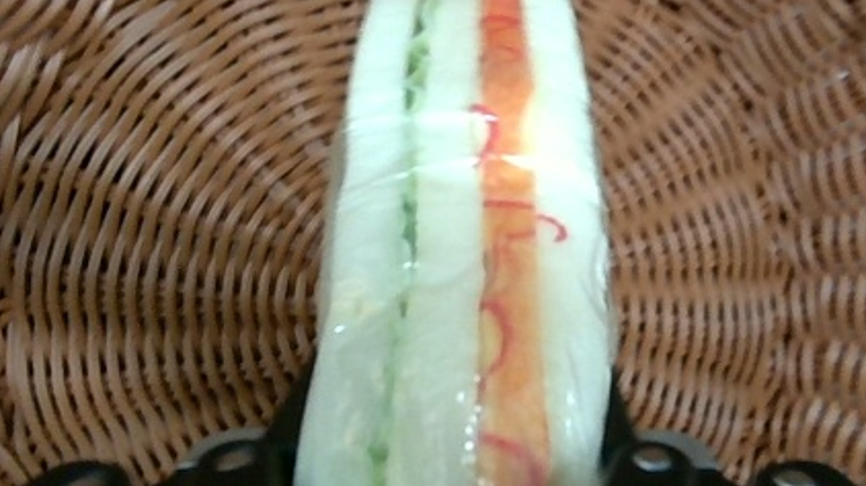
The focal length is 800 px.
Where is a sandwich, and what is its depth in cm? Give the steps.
Location: (458, 312)
Edges: (322, 275), (611, 306)
Size in pixels = √((611 - 322)² + (306 - 275)²) = 291 px
Physical size ≈ 4.9 cm
Distance = focal length · physical size / size in pixels = 800 · 4.9 / 291 = 13.5 cm
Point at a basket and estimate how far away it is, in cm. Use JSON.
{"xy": [786, 148], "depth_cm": 22.5}
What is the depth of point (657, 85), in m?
0.226
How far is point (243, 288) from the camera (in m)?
0.214
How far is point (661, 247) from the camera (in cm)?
22.6
